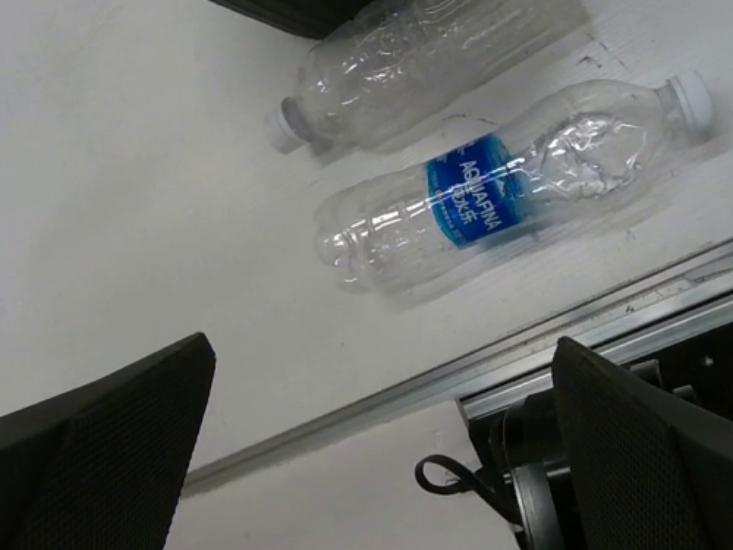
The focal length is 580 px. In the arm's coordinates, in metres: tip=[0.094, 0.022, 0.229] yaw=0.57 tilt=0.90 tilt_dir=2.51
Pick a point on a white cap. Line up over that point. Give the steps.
White cap: pixel (692, 93)
Going straight down, the gripper lands at: (547, 290)
Offset right in the image ≈ 0.077 m
Offset up in the image ≈ 0.103 m
Image right, in the arm's axes = (cos(yaw), sin(yaw)) = (cos(0.57), sin(0.57)) = (0.842, 0.540)
Image up, in the arm's axes = (-sin(yaw), cos(yaw)) = (-0.540, 0.842)
Move = offset right × image right + offset up × image up = 0.077 × (0.842, 0.540) + 0.103 × (-0.540, 0.842) = (0.009, 0.128) m
Goal = tip + move = (0.094, 0.022) + (0.009, 0.128) = (0.103, 0.150) m
Distance to move = √(0.009² + 0.128²) = 0.128 m
Lined up before moving (within 0.02 m)? 0.128 ≥ 0.02, so no
